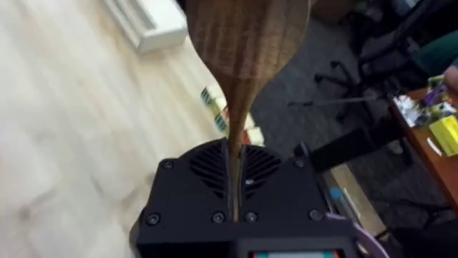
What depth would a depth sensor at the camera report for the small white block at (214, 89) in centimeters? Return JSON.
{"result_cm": 53.4}
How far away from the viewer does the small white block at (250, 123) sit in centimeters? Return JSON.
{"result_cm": 50.0}
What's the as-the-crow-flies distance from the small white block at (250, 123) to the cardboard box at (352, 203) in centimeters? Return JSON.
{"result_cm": 157.4}
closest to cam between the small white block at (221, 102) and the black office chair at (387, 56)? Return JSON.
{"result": "small white block"}
